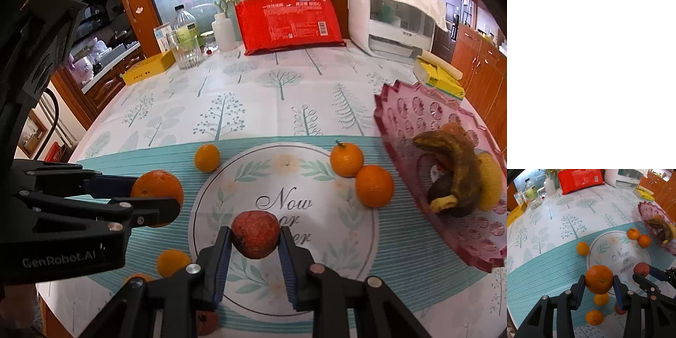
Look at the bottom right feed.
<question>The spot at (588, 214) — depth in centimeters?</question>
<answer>27.5</answer>
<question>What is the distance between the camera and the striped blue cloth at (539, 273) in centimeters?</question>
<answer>19.4</answer>
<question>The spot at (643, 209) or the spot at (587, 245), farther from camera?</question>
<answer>spot at (643, 209)</answer>
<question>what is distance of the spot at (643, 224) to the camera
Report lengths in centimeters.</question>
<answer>27.3</answer>
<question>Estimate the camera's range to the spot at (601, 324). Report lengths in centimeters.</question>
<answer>14.5</answer>
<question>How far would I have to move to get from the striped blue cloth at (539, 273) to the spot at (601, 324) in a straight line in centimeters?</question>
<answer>22.3</answer>
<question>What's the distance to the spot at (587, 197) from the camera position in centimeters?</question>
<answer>32.5</answer>
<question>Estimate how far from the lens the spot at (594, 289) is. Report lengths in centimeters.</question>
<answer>10.4</answer>
